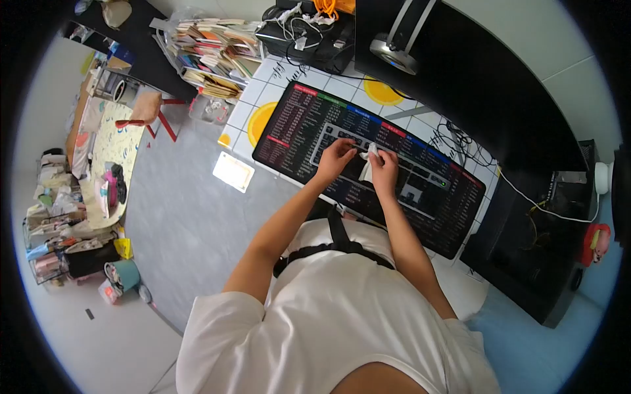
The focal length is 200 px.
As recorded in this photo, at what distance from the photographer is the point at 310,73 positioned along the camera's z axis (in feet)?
1.924

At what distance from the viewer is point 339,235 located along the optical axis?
394mm

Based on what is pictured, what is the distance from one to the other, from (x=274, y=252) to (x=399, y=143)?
17.98 inches

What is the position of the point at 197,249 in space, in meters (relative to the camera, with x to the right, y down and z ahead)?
(-1.203, 0.505, 1.614)

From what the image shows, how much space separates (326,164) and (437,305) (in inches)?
14.33

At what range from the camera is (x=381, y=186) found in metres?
0.426

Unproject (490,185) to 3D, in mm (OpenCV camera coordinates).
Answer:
(568, -37, 514)

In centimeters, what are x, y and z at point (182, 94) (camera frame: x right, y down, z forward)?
(-123.5, -88.8, 129.1)

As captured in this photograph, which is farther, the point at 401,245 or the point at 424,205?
the point at 424,205

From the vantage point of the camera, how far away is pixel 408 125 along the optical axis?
0.555m

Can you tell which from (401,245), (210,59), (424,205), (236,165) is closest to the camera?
(401,245)

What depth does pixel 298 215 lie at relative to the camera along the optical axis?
1.337 ft

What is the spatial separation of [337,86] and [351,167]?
26.7cm

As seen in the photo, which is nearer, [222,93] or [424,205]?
[424,205]

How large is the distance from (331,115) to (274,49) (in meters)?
0.322

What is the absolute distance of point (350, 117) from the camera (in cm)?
57.3

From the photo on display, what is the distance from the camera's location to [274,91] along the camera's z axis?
596 mm

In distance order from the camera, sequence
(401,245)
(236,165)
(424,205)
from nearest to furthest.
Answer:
(401,245) < (424,205) < (236,165)

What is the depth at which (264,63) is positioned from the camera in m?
0.608

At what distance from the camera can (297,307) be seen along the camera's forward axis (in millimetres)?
197

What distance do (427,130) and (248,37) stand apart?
29.04 inches

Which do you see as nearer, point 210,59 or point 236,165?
point 210,59

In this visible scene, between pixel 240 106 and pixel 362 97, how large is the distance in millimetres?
410
